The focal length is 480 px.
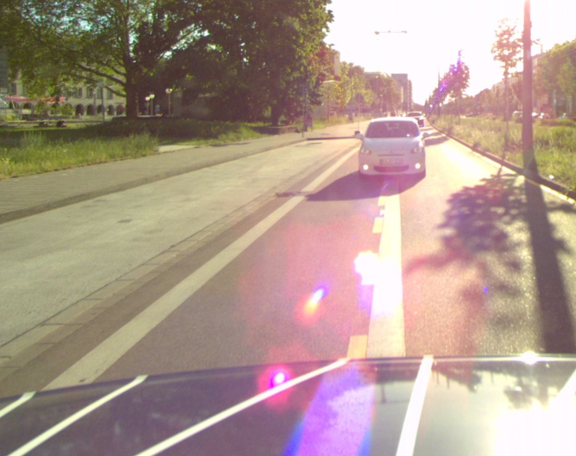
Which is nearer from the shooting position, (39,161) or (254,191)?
(254,191)

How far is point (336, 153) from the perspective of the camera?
20.4 m

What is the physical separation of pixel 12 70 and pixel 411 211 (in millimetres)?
49009

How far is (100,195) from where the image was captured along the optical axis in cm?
1055

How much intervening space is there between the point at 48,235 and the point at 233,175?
645 cm

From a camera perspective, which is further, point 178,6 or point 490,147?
point 178,6

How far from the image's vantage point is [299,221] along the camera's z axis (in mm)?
8207

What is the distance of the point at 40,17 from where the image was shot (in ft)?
157

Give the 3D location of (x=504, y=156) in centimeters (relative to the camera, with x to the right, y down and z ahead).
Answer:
(676, -204, 1394)

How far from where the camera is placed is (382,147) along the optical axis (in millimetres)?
11274

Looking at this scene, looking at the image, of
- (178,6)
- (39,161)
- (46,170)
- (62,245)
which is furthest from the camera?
(178,6)

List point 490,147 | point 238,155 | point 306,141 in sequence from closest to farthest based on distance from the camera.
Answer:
point 490,147 → point 238,155 → point 306,141

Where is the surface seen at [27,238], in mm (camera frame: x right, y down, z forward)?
(-3350, 17, 8048)

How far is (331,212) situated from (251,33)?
32.5 m

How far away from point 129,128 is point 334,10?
32.6m

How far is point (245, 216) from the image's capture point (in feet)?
29.4

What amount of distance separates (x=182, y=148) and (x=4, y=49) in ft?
101

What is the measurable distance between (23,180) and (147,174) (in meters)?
2.38

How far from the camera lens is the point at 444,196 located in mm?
9094

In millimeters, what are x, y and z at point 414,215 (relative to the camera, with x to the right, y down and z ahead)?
(2048, -140, 7728)

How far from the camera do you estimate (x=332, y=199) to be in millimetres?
9890

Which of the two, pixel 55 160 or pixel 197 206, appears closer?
pixel 197 206

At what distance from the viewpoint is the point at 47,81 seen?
50.0 meters
